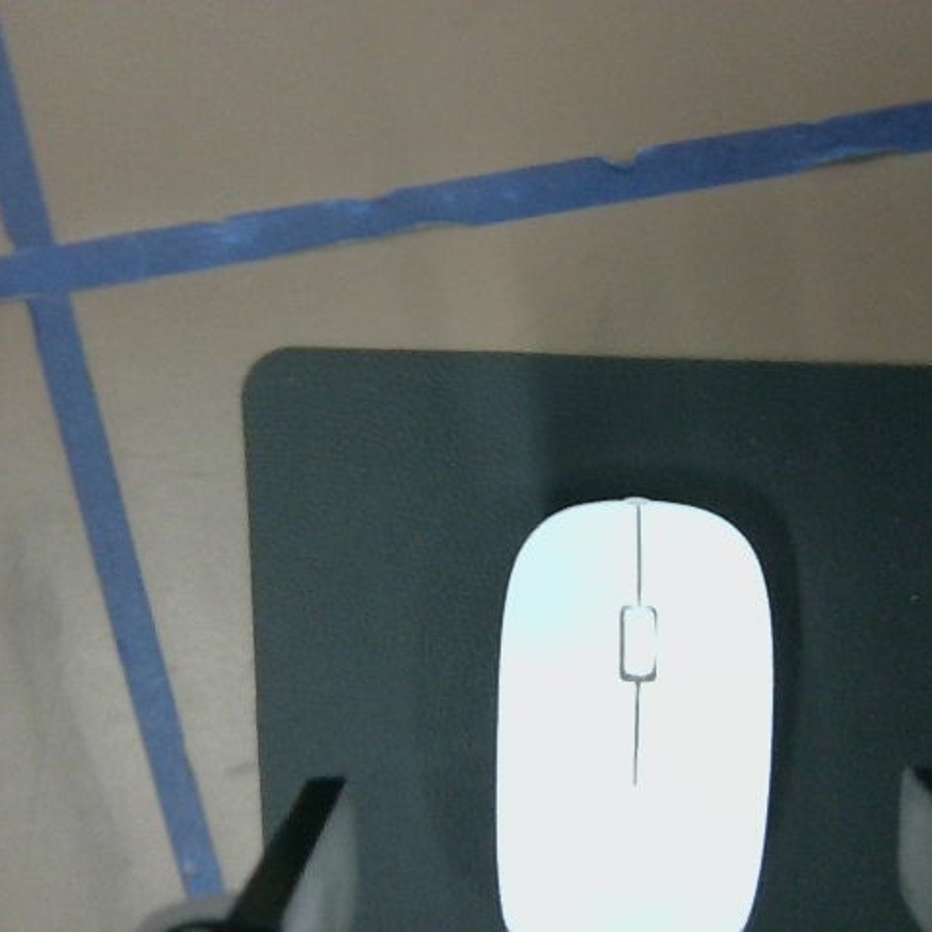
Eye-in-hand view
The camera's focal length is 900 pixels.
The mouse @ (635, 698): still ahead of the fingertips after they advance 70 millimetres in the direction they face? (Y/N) N
